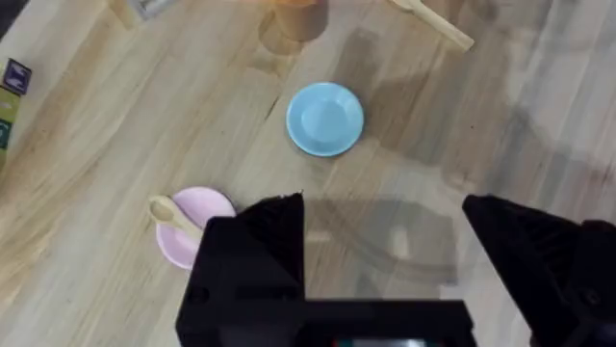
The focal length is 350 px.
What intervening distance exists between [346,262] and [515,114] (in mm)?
235

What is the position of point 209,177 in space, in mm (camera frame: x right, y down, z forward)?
(-99, 1, 362)

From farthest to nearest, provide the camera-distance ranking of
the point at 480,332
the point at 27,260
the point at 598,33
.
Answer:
the point at 598,33 > the point at 27,260 > the point at 480,332

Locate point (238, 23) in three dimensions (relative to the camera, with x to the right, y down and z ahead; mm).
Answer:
(-76, -173, 396)

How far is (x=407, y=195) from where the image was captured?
35.3 centimetres

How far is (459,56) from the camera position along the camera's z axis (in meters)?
0.38

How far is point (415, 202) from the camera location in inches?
13.83

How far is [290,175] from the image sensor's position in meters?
0.36

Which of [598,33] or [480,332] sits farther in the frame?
[598,33]

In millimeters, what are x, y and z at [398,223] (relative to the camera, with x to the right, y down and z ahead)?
(93, 46, 348)

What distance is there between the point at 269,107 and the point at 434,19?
0.21 meters

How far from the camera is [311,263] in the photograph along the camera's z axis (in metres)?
0.34

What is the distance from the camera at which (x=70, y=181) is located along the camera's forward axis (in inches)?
14.31

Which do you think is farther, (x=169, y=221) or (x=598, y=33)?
(x=598, y=33)

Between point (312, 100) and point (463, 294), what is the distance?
242 mm

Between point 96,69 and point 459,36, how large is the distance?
40.1cm

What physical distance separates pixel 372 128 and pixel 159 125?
0.23 metres

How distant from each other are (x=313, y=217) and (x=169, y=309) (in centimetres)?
16.4

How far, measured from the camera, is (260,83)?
1.251 feet

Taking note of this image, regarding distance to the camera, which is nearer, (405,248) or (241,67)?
(405,248)

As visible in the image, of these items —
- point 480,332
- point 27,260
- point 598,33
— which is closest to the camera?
point 480,332

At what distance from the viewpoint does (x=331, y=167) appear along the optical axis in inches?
14.20

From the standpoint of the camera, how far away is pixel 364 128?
14.50 inches
